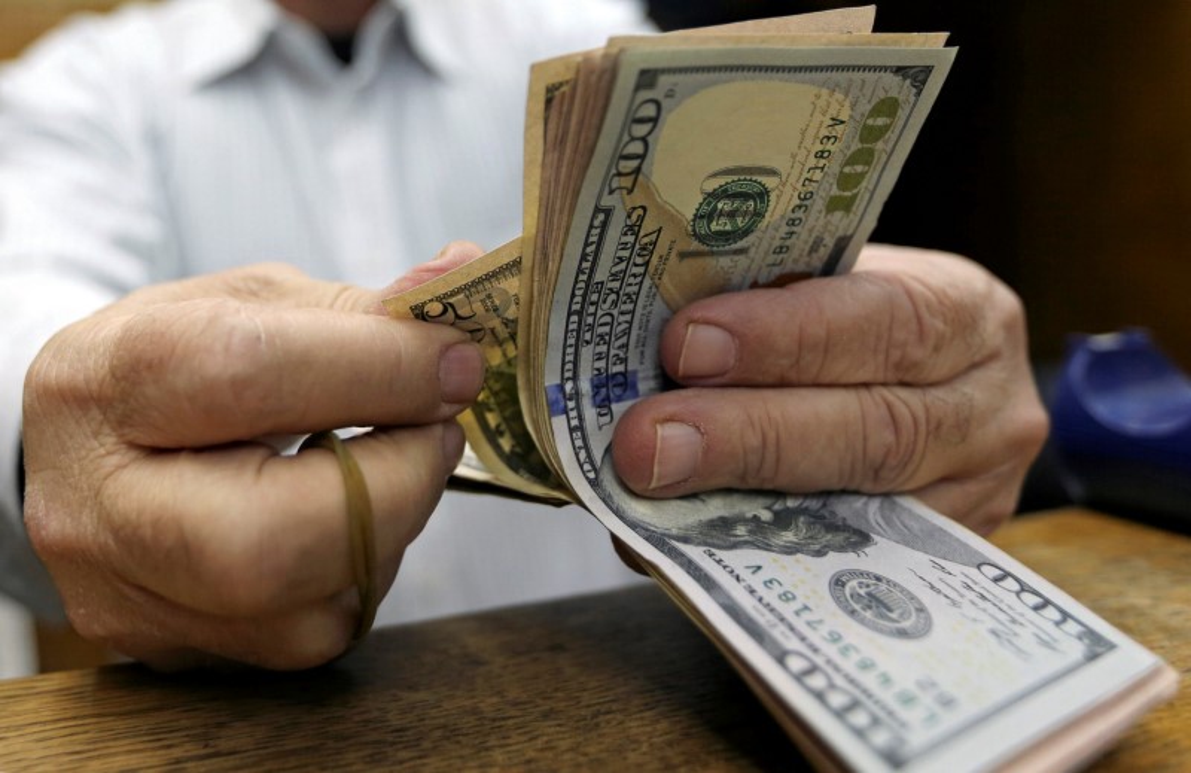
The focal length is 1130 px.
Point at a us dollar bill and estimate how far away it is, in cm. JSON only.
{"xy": [497, 399], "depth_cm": 26.6}
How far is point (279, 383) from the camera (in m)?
0.207
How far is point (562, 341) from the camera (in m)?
0.248
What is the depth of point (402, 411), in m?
0.225
